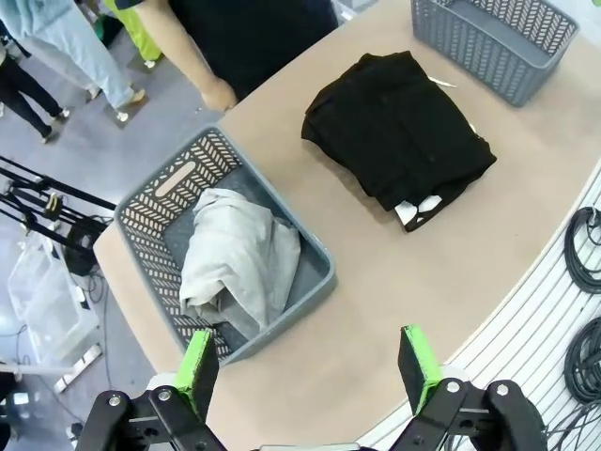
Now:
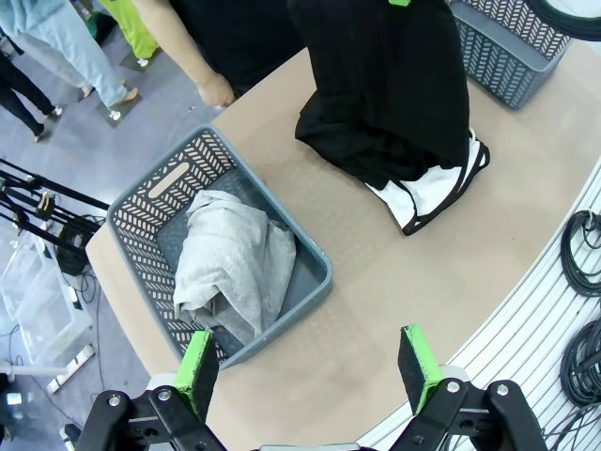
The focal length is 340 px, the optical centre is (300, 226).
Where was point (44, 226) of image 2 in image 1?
[52, 227]
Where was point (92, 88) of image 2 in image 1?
[99, 90]
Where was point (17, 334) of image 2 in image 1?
[24, 333]
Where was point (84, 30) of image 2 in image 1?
[90, 33]
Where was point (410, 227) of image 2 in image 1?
[412, 224]
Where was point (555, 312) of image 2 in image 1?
[559, 309]
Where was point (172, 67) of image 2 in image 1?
[176, 70]
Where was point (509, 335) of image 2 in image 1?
[513, 333]
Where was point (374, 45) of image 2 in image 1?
moved
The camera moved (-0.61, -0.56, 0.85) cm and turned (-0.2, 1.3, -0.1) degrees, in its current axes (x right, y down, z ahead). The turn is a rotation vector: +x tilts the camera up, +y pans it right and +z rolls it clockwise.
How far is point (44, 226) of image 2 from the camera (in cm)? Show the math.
Same point in image 1: (52, 227)
Lens distortion: too large to triangulate
Estimated depth ≈ 179.3 cm
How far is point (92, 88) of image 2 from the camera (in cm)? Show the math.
Same point in image 1: (99, 90)
Lens distortion: too large to triangulate
Estimated depth ≈ 217.3 cm
